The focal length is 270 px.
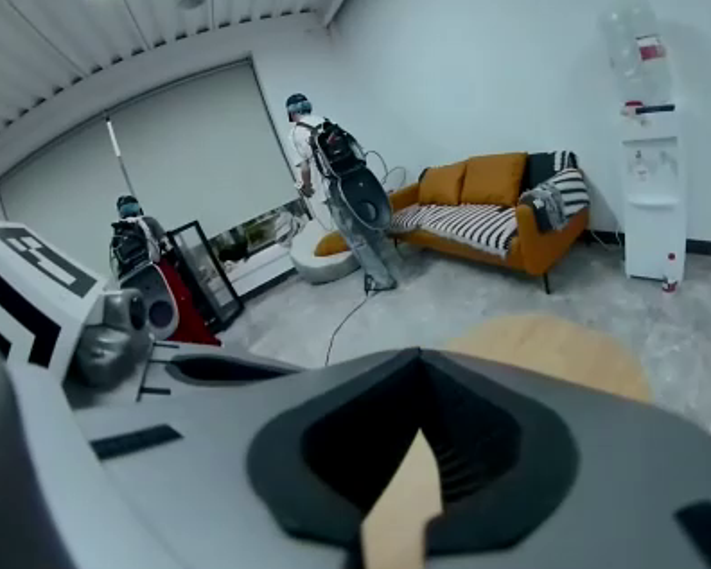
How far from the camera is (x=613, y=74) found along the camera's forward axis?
0.589 m

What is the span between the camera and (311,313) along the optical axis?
7.469ft

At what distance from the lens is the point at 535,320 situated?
63.1cm

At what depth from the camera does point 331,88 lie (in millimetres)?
2684

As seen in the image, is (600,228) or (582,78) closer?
(582,78)

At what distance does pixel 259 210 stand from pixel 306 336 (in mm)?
1739

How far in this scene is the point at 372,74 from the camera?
7.470ft

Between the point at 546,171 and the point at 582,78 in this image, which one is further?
the point at 546,171

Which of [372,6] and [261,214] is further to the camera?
[261,214]

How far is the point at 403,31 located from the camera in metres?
1.634

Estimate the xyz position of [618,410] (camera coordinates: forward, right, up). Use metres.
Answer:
(0.057, 0.074, -0.043)

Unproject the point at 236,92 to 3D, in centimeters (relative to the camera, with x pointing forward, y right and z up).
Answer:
(254.0, -145.0, 202.5)

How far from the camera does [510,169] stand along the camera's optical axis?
1.427m

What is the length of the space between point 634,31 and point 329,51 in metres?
3.129

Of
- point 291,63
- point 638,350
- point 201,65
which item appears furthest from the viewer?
point 291,63

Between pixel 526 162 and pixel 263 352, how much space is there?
228.8cm

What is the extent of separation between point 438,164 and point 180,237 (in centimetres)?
251.7

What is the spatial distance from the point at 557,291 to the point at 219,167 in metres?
3.269

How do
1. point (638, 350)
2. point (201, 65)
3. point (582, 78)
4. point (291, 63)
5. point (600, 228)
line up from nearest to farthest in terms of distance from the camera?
1. point (638, 350)
2. point (582, 78)
3. point (600, 228)
4. point (201, 65)
5. point (291, 63)

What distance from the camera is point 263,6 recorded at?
189.3cm

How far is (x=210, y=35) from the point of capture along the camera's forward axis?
203.2 centimetres

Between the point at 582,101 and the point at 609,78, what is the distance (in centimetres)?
20.2

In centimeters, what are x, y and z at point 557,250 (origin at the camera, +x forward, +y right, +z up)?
(117.4, 105.7, 14.1)
